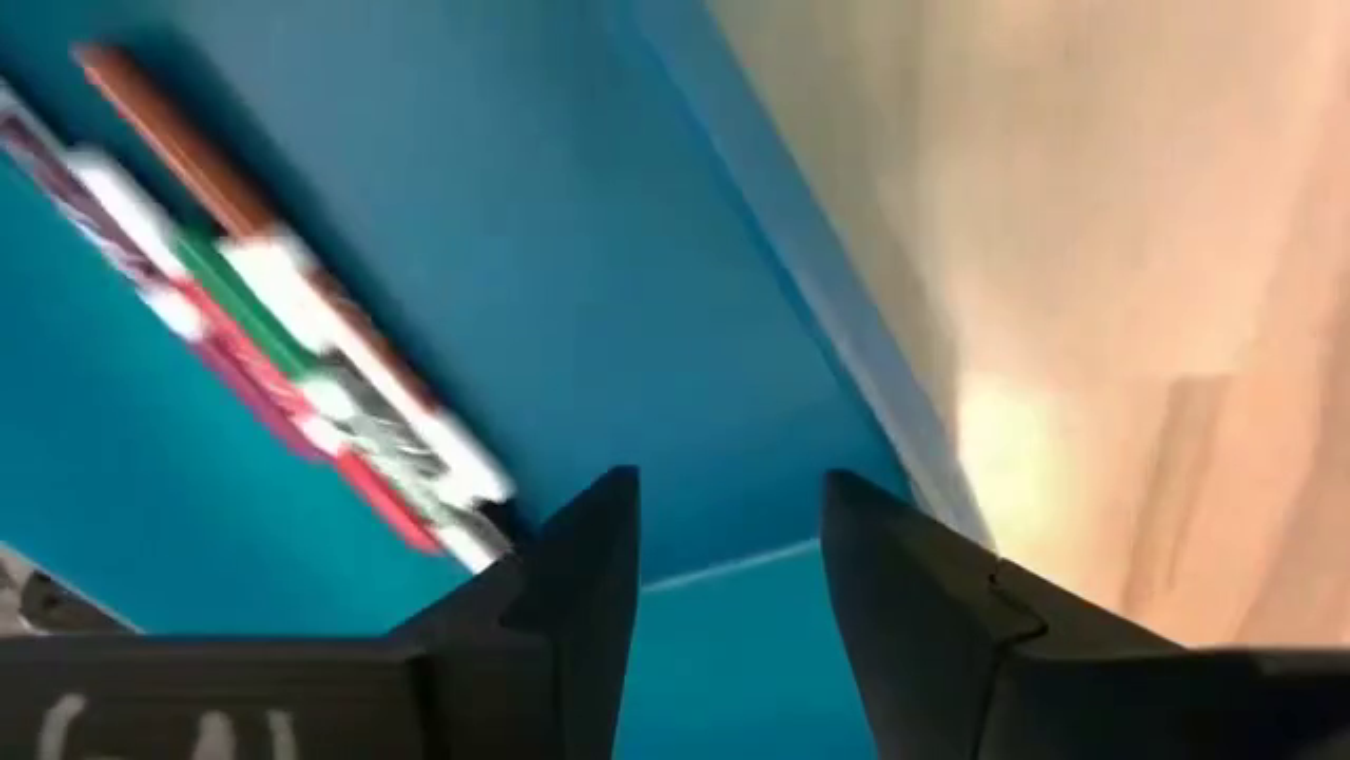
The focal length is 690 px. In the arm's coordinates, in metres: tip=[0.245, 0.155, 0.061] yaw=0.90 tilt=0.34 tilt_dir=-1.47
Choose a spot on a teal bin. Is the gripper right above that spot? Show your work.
Teal bin: at (486, 144)
Going straight down, the gripper lands at: (788, 326)
Offset right in the picture: about -0.067 m
Offset up in the picture: about 0.040 m
Picture right, in the arm's axes = (cos(yaw), sin(yaw)) = (cos(0.90), sin(0.90)) = (0.622, 0.783)
Picture up, in the arm's axes = (-sin(yaw), cos(yaw)) = (-0.783, 0.622)
Move = offset right * picture right + offset up * picture up = -0.067 * (0.622, 0.783) + 0.040 * (-0.783, 0.622) = (-0.073, -0.028) m
Target = tip + move = (0.245, 0.155) + (-0.073, -0.028) = (0.172, 0.127) m
Distance to move = sqrt((-0.073)^2 + (-0.028)^2) = 0.078 m
Lined up (within 0.02 m)? 0.078 >= 0.02, so no
